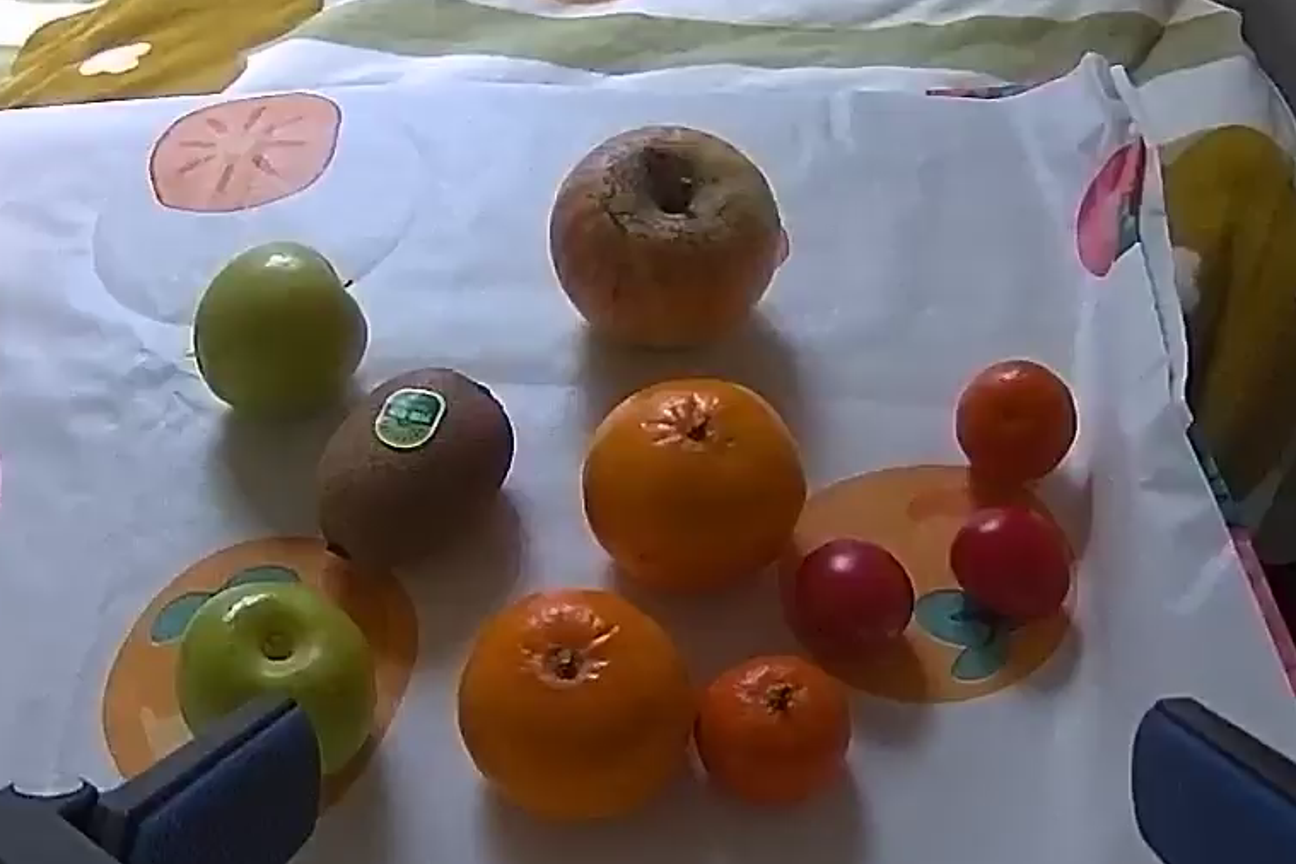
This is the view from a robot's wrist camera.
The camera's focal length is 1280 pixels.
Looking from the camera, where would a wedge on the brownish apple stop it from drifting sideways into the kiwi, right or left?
Left
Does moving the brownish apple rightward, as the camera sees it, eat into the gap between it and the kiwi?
No
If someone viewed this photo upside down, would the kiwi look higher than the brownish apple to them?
Yes
